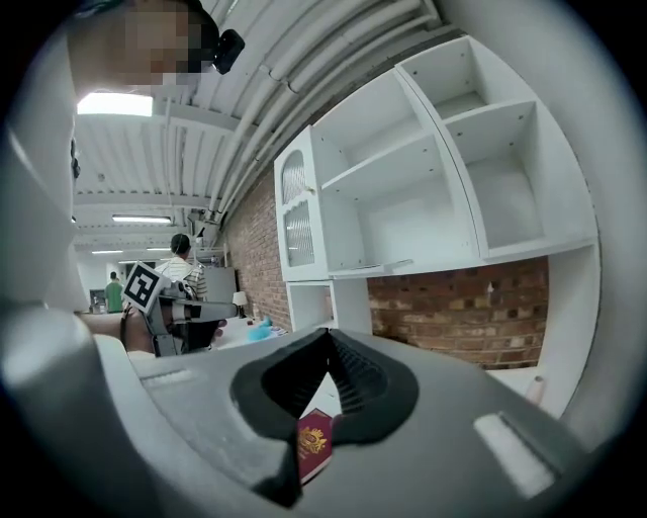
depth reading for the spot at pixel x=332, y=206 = 56 cm
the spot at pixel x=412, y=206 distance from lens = 53 cm
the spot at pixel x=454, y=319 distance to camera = 48 cm
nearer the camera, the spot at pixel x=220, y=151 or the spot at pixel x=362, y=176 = the spot at pixel x=362, y=176
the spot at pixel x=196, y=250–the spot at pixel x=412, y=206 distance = 348 cm
